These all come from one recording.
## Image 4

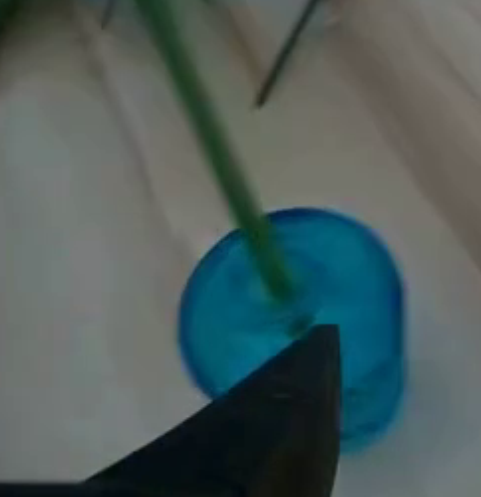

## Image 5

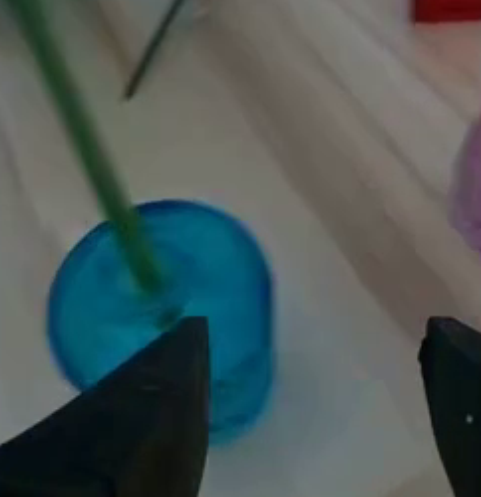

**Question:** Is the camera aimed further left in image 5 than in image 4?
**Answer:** no

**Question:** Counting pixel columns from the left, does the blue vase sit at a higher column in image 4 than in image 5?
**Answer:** yes

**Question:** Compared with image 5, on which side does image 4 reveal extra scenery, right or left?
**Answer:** left

